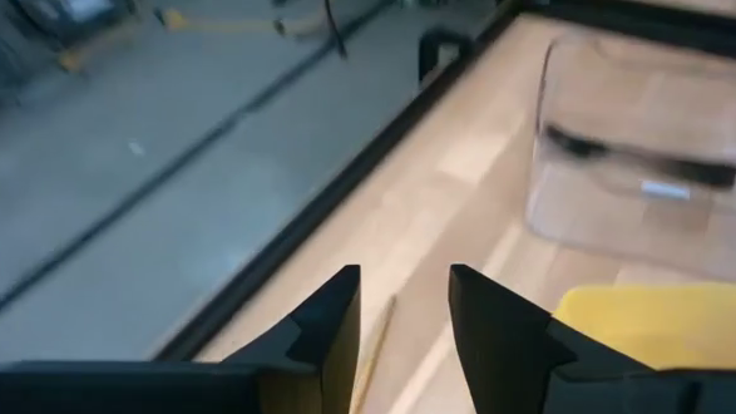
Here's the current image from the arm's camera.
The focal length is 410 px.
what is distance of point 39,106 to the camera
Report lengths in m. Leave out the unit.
2.153

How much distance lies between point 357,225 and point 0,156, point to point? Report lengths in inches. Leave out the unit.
91.8

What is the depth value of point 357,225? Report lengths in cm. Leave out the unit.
38.9

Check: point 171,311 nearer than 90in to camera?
Yes

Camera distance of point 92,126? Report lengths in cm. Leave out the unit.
199.7

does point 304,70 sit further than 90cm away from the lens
Yes

